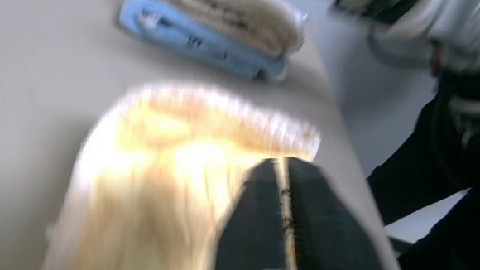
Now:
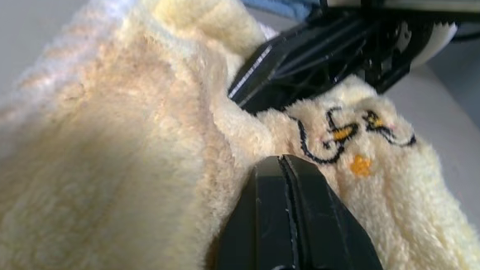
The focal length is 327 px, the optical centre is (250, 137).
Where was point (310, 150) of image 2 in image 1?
hidden
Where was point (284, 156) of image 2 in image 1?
on the gripper
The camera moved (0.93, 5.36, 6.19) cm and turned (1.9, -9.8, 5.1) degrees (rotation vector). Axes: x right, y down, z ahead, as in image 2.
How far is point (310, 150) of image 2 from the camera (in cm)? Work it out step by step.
Match in image 1: hidden, so can't triangulate
Depth ≈ 10.9 cm
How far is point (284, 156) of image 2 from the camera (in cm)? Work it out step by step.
Match in image 1: it moves with the camera, so can't triangulate
Depth ≈ 9.5 cm
